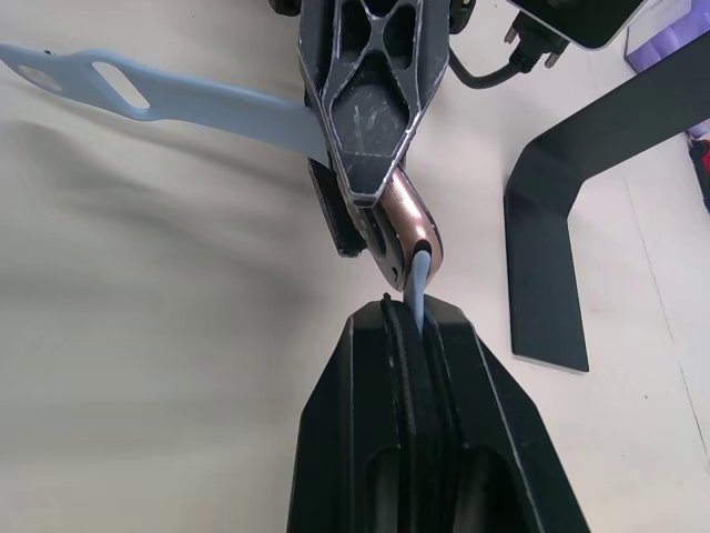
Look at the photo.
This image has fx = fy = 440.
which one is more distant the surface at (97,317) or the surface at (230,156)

the surface at (230,156)

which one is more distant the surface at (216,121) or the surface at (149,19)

the surface at (149,19)

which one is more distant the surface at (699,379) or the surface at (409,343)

the surface at (699,379)

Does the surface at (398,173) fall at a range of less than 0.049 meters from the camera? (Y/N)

N

